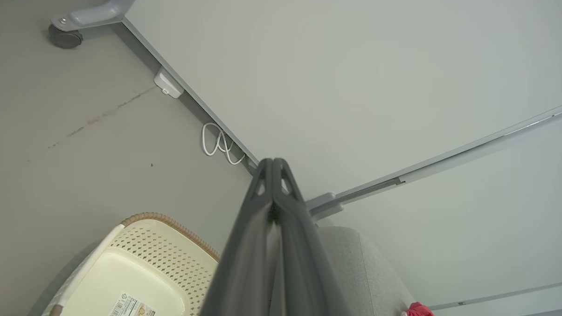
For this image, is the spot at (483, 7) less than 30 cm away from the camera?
No.

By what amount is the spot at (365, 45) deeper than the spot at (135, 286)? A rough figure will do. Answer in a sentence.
Compared with the spot at (135, 286), the spot at (365, 45) is farther from the lens by 17 cm.

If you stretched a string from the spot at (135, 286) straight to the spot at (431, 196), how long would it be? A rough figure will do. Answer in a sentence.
The estimated distance from the spot at (431, 196) to the spot at (135, 286) is 101 cm.

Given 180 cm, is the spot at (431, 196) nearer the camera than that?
Yes.

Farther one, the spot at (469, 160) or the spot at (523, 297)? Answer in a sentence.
Of the spot at (469, 160) and the spot at (523, 297), the camera is farther from the spot at (523, 297).

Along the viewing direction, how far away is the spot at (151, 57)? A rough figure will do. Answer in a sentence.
The distance between the camera and the spot at (151, 57) comes out to 77 cm.

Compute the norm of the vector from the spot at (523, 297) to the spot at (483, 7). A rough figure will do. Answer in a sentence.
A straight line from the spot at (523, 297) to the spot at (483, 7) would be 151 cm long.

